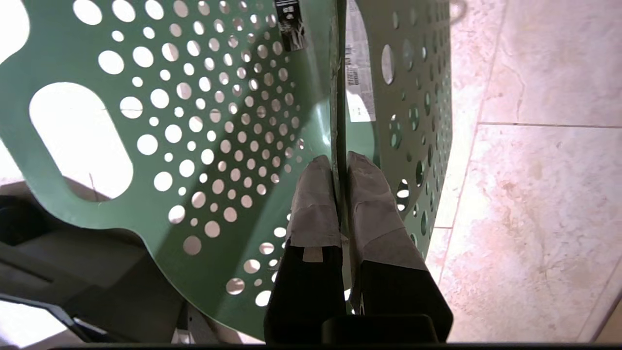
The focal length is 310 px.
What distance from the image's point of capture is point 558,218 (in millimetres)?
587

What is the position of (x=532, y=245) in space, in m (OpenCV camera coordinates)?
(0.434, 0.134, 0.607)

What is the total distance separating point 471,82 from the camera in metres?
0.50

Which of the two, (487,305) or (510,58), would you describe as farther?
(487,305)

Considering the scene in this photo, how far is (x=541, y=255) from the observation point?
2.026 feet

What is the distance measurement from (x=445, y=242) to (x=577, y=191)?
252 millimetres

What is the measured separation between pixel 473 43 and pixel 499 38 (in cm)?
4.0

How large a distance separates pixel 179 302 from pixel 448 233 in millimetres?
536

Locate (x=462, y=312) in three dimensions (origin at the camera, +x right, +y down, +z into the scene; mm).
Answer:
(325, 291, 666)

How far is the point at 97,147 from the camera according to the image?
0.57 meters

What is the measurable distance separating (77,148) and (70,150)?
1.5 centimetres

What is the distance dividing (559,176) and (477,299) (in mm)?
290

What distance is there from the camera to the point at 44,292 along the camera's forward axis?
0.40 metres

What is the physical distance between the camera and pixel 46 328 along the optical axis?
1.307ft

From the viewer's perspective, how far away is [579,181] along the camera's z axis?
563 mm

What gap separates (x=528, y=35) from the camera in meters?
0.47

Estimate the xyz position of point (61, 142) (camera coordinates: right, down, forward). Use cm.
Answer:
(-45.1, -6.2, 56.4)

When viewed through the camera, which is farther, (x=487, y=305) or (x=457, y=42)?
(x=487, y=305)

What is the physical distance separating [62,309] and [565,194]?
0.82 meters

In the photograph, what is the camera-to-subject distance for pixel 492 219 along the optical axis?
1.929 ft
